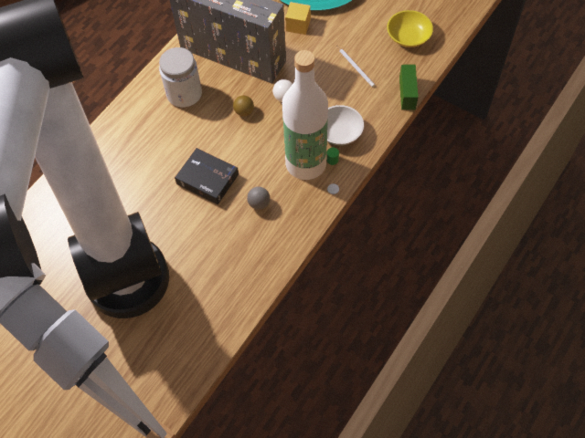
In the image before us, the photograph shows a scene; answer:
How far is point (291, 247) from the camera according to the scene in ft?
4.566

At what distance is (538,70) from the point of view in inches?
92.89

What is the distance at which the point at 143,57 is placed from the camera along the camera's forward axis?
95.19 inches

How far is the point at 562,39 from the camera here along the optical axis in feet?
7.914

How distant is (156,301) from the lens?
4.382ft

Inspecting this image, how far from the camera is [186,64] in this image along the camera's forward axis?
4.778ft

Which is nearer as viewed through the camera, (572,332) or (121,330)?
(121,330)

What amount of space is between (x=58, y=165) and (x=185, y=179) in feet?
1.274

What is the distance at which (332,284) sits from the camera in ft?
6.736

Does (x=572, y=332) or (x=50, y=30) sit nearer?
(x=50, y=30)

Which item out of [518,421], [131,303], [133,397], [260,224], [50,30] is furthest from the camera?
[518,421]

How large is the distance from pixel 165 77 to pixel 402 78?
1.463 feet

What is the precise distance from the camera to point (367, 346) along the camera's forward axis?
1.973 m

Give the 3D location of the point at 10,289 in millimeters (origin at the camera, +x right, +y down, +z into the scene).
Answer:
(-299, 75, 840)

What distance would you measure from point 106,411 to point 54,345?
1.566 ft

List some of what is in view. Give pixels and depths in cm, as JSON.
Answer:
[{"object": "block", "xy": [409, 87], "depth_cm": 149.9}, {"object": "box", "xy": [207, 176], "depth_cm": 143.4}]

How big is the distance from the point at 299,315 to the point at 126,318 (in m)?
0.750

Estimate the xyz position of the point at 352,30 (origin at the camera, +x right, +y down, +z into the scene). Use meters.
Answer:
(0.122, -0.386, 1.619)
